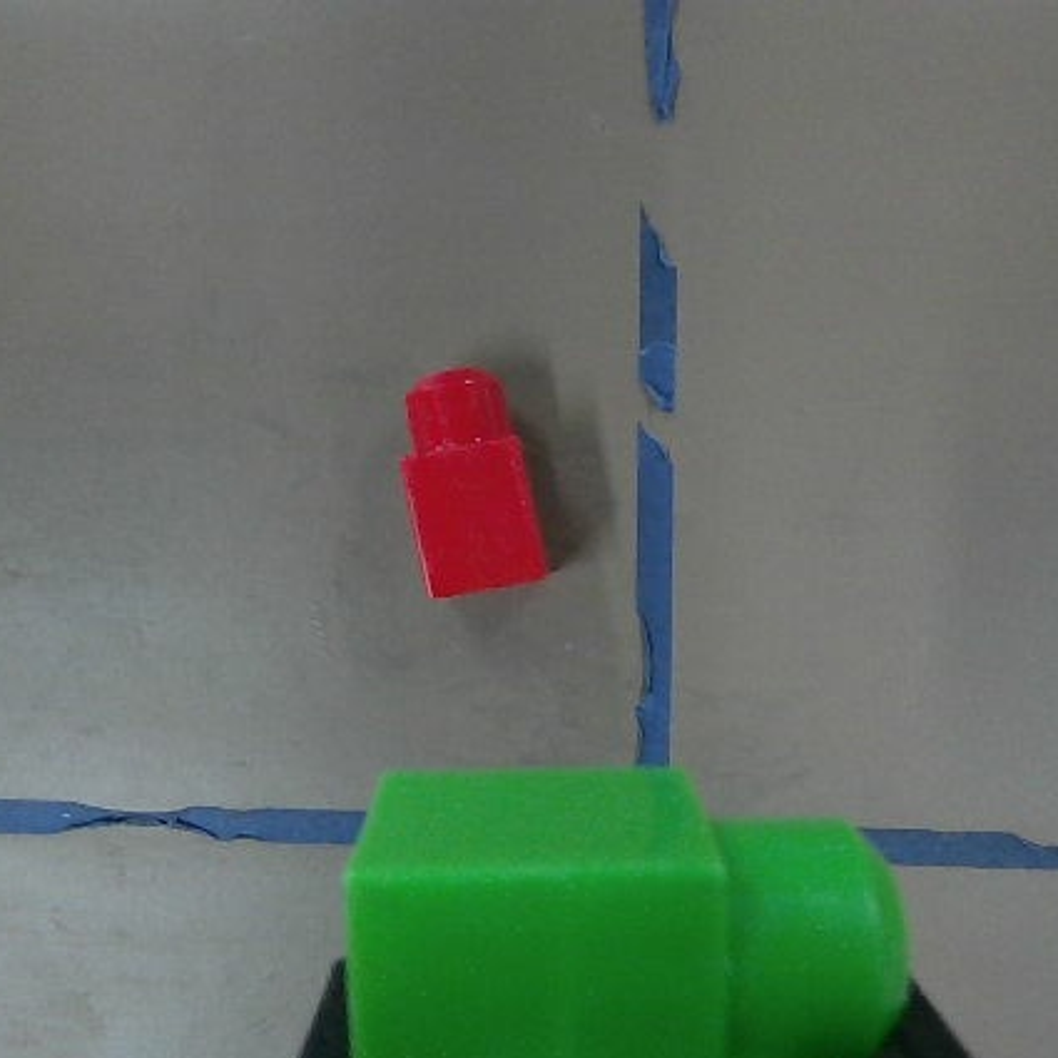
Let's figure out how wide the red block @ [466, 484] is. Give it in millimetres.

30 mm

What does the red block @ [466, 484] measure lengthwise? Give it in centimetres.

5.6 cm

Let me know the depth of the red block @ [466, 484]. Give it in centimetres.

29.1 cm

